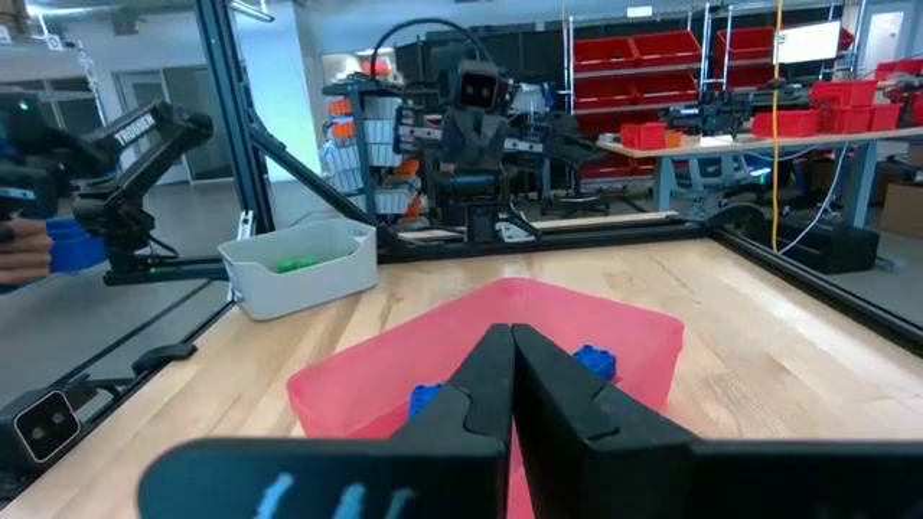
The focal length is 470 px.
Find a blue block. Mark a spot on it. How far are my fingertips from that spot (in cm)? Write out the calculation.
Where the fingertips would meet: pixel (509, 342), depth ≈ 10.9 cm
Blue block: pixel (600, 358), depth ≈ 39.7 cm
Forward = object depth − fingertip depth = 39.7 − 10.9 = 28.8 cm
Right of the fingertips ≈ 10.6 cm
Down from the fingertips ≈ 6.3 cm
Distance = √(forward² + right² + down²) = √(28.8² + 10.6² + 6.3²) = 31.3 cm
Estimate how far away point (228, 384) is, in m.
0.453
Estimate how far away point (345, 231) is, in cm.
73.2
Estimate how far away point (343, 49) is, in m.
4.372
